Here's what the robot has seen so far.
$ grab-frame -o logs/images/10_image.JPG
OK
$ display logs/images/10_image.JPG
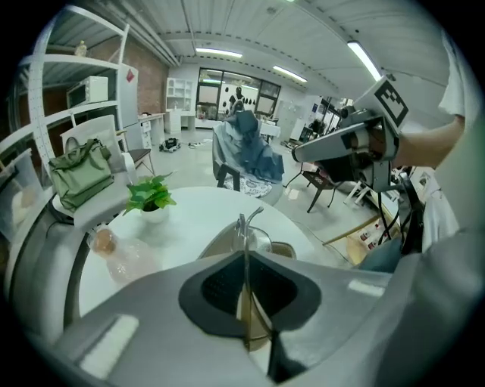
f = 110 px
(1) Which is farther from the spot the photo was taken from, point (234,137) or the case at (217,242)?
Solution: point (234,137)
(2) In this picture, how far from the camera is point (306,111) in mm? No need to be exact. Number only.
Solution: 3923
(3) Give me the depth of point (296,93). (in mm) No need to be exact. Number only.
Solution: 3387
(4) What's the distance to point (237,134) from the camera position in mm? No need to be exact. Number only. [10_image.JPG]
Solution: 713
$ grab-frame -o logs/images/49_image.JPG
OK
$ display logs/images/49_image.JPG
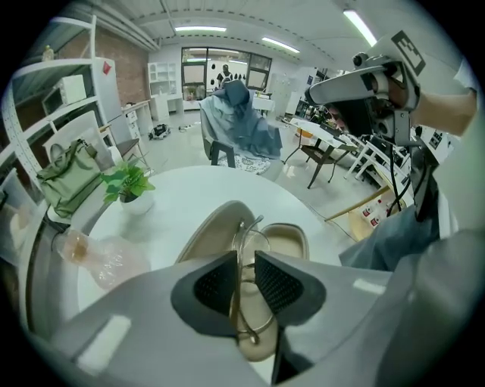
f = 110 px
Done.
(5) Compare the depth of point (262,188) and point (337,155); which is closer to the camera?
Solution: point (262,188)
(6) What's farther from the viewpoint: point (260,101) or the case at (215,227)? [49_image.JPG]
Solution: point (260,101)
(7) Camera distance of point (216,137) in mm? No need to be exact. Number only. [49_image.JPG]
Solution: 652
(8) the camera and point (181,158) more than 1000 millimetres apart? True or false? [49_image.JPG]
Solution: true
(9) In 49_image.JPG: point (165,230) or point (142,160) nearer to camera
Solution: point (165,230)
